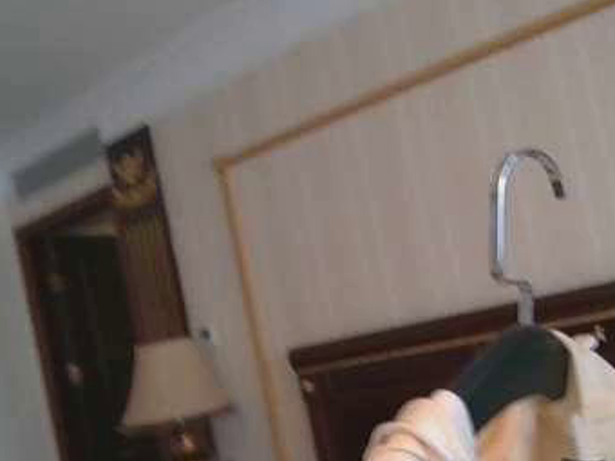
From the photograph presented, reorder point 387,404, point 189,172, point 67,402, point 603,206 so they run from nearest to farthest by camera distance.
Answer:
point 603,206 < point 387,404 < point 189,172 < point 67,402

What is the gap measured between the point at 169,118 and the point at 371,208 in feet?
3.53

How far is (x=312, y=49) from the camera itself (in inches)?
104.19

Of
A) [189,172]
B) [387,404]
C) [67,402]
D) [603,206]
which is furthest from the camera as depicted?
[67,402]

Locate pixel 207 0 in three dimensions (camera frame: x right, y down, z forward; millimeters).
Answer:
(-360, -833, 2749)

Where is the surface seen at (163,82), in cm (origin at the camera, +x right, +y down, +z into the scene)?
(-59.2, -61.0, 311.1)

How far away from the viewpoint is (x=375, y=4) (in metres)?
2.49

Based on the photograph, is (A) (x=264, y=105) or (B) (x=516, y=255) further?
(A) (x=264, y=105)

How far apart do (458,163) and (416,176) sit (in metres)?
0.15

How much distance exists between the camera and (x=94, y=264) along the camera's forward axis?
12.718 ft

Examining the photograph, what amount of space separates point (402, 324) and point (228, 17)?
4.494 ft

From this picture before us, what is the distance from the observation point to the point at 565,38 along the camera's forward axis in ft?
6.87

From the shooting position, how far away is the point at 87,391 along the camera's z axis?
12.245 feet

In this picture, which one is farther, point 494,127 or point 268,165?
point 268,165

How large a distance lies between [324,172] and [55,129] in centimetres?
159.2

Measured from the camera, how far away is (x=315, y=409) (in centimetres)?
254.5

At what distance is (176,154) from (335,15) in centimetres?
92.0

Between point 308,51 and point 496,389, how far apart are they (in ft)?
7.88

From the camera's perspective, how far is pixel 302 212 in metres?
2.67

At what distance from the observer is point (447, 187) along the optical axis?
7.601 feet

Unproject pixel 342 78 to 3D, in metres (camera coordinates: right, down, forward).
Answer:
(0.129, -0.526, 2.568)

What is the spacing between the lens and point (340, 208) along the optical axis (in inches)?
101.03

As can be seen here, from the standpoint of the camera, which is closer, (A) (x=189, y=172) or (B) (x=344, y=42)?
(B) (x=344, y=42)
